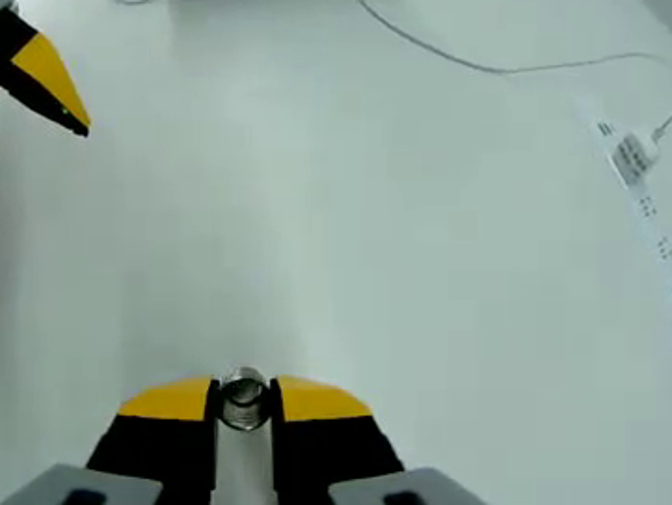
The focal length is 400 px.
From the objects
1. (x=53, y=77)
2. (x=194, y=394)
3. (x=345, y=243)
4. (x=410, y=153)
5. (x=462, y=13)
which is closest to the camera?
(x=194, y=394)

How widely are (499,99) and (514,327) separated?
18.5cm

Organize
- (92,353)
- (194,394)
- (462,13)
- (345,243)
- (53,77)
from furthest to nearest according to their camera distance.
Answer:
(462,13), (345,243), (92,353), (53,77), (194,394)

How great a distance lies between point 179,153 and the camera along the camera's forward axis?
230mm

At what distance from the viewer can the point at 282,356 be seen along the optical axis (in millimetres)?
194

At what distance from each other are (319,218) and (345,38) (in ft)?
0.569

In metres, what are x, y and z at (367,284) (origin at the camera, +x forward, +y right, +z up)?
(0.216, 0.018, -0.018)

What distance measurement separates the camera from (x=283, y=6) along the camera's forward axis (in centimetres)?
30.5

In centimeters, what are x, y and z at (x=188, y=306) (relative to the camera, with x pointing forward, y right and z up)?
(19.6, -7.6, -3.0)

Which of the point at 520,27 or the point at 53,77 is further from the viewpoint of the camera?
the point at 520,27

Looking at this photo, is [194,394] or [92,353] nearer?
[194,394]

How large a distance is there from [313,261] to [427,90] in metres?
0.168

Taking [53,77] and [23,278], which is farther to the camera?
[23,278]

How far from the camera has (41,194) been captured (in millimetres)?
202

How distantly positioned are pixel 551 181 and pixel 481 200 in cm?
7.4

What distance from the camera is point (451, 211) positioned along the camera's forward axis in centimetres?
24.2

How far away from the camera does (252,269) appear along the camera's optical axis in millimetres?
209

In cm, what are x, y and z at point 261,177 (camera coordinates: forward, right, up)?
(23.1, -4.5, 4.5)

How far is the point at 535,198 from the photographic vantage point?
25.8cm

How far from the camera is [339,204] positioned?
23.3 centimetres

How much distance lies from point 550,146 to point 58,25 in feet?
1.553

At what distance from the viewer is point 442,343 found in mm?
209

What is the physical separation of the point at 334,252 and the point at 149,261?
0.104 metres
